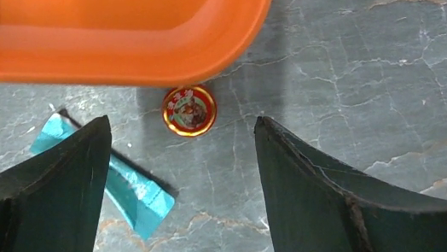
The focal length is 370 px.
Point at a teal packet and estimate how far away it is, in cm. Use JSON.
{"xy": [120, 177], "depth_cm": 18.1}
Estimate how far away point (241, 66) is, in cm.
17.4
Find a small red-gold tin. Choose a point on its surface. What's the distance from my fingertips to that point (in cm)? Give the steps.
Where the fingertips would meet: pixel (182, 124), depth: about 15.0 cm
Small red-gold tin: pixel (189, 110), depth: about 17.2 cm
Ahead = object depth - fingertip depth = 17.2 - 15.0 = 2.2 cm
Right of the fingertips: about 0.3 cm
Down from the fingertips: about -0.4 cm
Distance = sqrt(ahead^2 + right^2 + down^2) = sqrt(2.2^2 + 0.3^2 + (-0.4)^2) = 2.3 cm
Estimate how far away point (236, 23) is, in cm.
8.9
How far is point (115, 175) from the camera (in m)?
0.180
